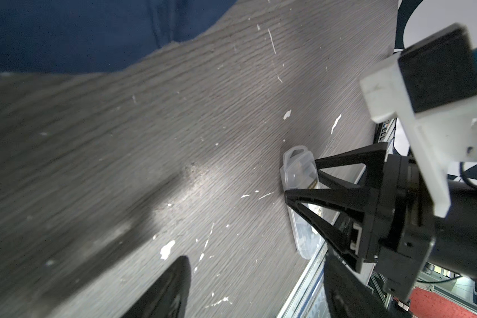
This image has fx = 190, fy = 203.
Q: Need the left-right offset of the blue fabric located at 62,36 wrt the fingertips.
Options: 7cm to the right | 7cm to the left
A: 7cm to the left
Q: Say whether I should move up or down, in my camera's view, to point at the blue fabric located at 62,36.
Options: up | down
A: up
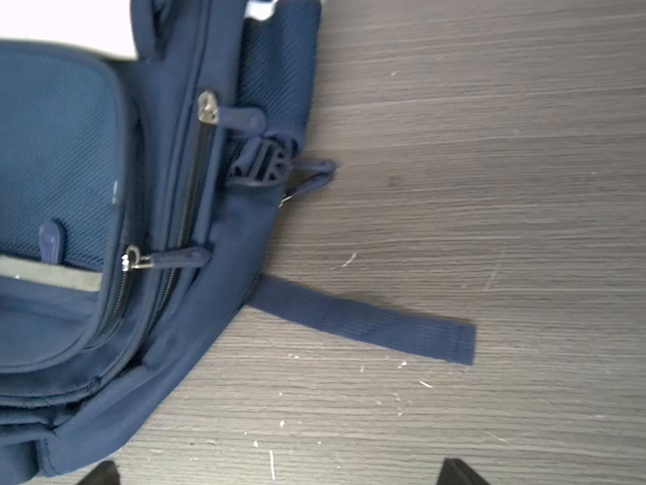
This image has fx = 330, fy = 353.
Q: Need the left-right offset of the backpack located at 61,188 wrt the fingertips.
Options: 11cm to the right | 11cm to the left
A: 11cm to the left
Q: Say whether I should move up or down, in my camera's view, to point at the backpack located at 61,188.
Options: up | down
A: up
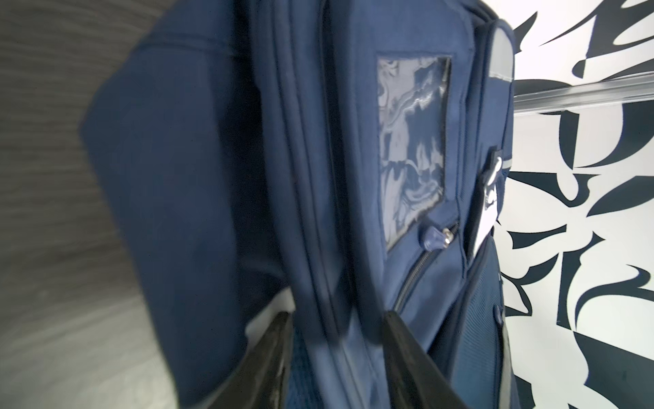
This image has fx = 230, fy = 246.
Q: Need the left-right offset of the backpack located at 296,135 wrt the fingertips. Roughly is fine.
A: 1cm to the left.
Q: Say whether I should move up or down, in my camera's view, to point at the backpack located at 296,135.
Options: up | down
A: up
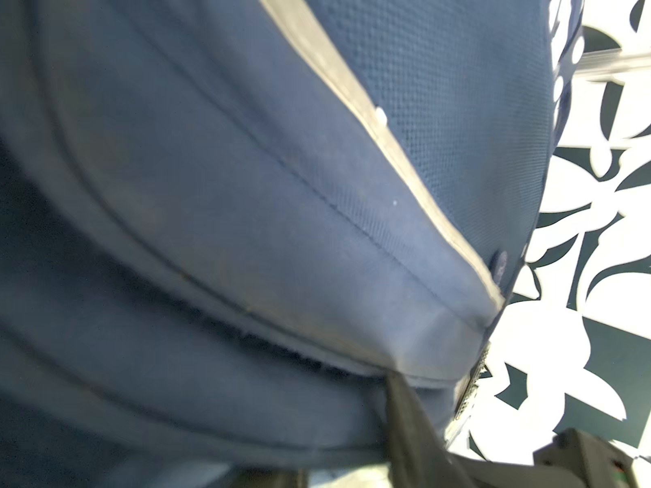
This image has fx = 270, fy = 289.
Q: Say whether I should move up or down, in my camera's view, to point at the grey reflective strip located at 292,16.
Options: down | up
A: up
